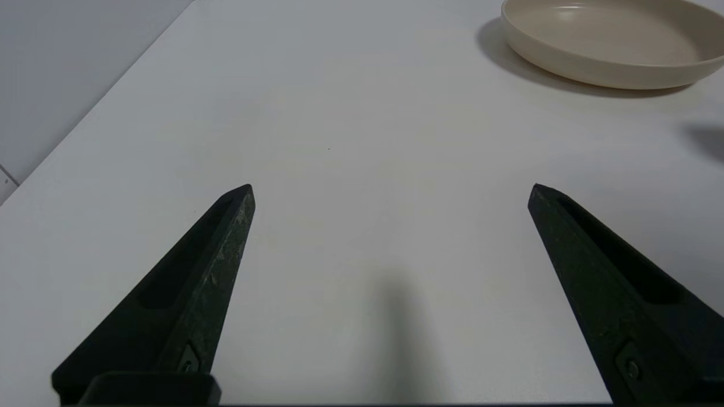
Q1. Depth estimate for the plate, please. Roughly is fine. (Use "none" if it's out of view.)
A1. Around 45 cm.

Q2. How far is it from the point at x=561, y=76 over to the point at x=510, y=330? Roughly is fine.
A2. Around 30 cm.

